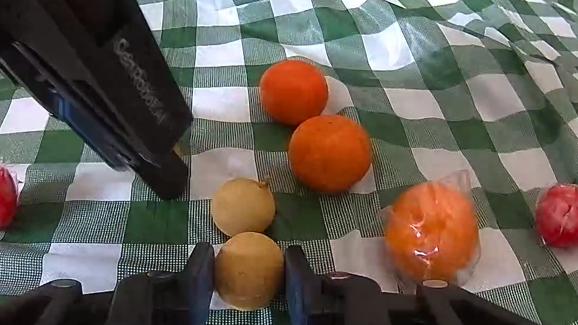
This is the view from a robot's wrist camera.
Prompt: If I put my fingers on the left side of the orange fruit located at (330, 150), from the camera's view, are they between the orange fruit located at (330, 150) and the red fruit located at (565, 214)?
Response: no

Prompt: With y growing downward, would a filter keeping objects whose y is smaller than the y of the orange fruit located at (330, 150) keep the red fruit located at (565, 214)?
Response: no

Prompt: If the orange fruit located at (330, 150) and the red fruit located at (565, 214) got mixed up and traded places, where would the orange fruit located at (330, 150) sit relative to the red fruit located at (565, 214) afterward, right or left?
Response: right

Prompt: Zoomed in at the top of this image and scrolling down, which of the orange fruit located at (330, 150) or the red fruit located at (565, 214) comes into view first?
Response: the orange fruit

